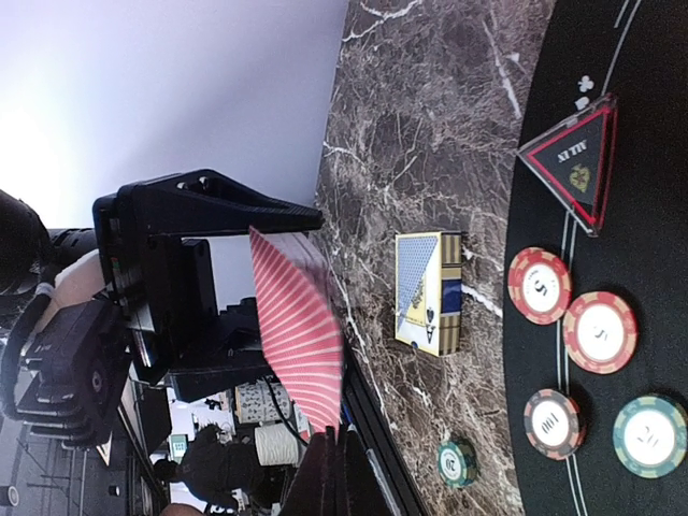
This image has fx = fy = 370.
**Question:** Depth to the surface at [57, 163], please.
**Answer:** Close to 464 mm.

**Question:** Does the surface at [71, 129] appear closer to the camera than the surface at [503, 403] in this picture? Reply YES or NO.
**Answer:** NO.

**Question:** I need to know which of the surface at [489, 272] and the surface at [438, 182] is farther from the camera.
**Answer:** the surface at [438, 182]

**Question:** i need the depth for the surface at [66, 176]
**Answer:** I'd estimate 479 mm.

